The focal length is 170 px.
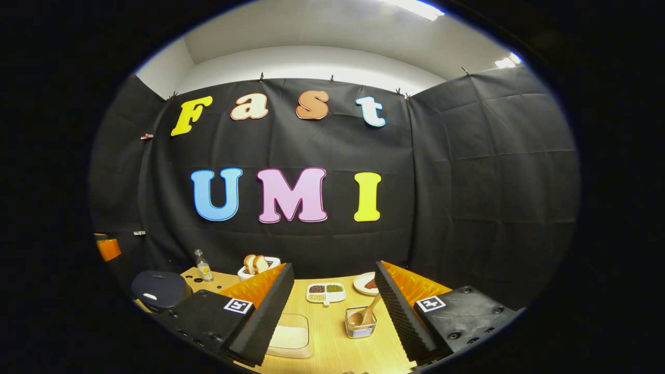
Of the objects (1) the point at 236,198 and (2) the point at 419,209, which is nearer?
(1) the point at 236,198

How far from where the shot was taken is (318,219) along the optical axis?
2.893 ft

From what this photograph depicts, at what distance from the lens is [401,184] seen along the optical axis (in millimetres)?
1079

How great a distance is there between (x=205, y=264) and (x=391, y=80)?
2142 mm

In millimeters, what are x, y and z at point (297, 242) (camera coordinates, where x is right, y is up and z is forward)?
(-186, -310, 836)

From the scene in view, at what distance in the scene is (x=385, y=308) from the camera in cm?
44.2

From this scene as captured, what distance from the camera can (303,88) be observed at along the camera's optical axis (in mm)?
904

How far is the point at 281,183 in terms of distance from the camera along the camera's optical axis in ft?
2.718

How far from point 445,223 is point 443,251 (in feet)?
0.693

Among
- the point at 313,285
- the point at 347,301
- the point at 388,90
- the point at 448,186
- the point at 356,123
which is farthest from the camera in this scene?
the point at 388,90

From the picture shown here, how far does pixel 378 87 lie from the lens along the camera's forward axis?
1.146 metres

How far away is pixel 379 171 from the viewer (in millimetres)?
1034

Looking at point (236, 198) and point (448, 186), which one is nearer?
point (236, 198)

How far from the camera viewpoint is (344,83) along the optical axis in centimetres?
102.0

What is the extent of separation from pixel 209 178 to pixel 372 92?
135.7 centimetres

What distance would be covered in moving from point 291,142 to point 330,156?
0.239 m

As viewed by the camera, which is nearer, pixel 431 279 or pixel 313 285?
pixel 313 285

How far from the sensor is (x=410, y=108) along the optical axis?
1.136 m

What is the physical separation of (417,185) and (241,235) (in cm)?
116.5

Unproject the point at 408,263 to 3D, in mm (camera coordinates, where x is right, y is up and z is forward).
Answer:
(570, -613, 1045)

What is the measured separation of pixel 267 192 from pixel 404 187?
887mm

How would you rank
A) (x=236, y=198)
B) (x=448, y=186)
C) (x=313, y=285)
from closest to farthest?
1. (x=313, y=285)
2. (x=236, y=198)
3. (x=448, y=186)

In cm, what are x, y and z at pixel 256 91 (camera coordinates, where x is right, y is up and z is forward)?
(-49.6, 73.8, 80.2)
